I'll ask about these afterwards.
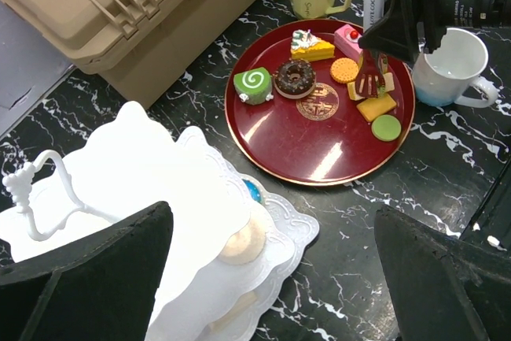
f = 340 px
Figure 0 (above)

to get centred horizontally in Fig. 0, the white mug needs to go left.
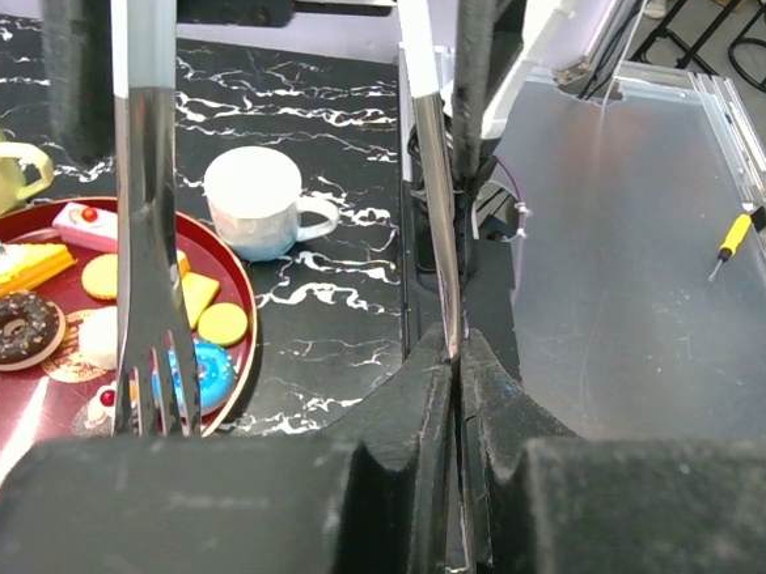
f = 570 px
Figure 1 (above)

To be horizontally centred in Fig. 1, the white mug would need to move right.
